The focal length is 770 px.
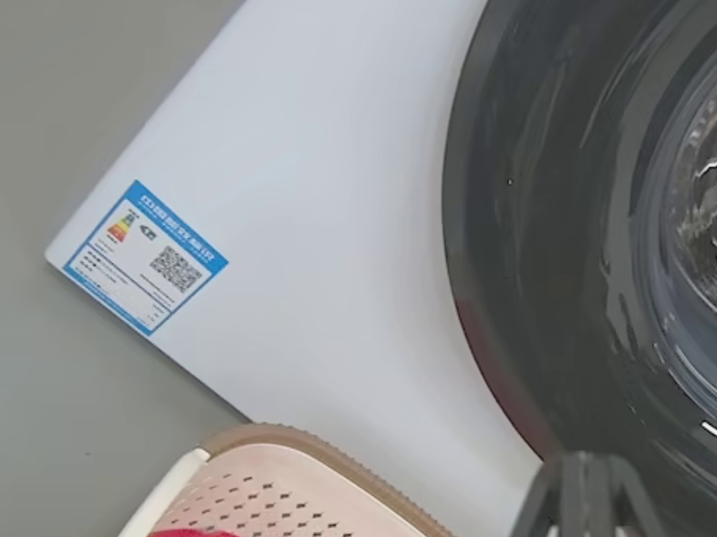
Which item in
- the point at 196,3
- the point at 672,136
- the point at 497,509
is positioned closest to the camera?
the point at 672,136

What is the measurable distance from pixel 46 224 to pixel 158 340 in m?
0.114

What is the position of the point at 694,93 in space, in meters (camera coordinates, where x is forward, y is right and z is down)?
(0.376, 0.162, -0.090)

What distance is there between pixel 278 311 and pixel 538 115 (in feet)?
0.786

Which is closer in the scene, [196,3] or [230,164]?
[230,164]

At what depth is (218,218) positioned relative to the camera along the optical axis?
1.746ft

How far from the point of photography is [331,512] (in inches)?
20.18

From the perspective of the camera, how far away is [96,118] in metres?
0.727

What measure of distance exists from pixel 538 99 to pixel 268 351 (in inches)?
11.06

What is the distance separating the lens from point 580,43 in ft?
1.186

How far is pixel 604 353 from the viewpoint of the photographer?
44.3 centimetres

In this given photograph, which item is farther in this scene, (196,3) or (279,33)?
(196,3)

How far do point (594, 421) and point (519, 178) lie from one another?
160 mm

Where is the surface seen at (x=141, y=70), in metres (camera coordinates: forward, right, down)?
(0.792, -0.179, -0.166)

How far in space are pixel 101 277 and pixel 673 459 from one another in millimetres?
404

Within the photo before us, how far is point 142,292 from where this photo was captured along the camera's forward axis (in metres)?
0.592

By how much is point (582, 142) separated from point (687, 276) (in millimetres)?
110

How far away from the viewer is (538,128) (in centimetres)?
38.9

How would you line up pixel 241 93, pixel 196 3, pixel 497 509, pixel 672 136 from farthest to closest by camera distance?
pixel 196 3 → pixel 497 509 → pixel 241 93 → pixel 672 136

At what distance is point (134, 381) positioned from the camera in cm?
60.9

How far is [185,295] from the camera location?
577mm

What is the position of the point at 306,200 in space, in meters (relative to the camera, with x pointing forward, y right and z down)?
(0.499, -0.029, -0.038)

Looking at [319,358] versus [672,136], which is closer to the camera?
[672,136]
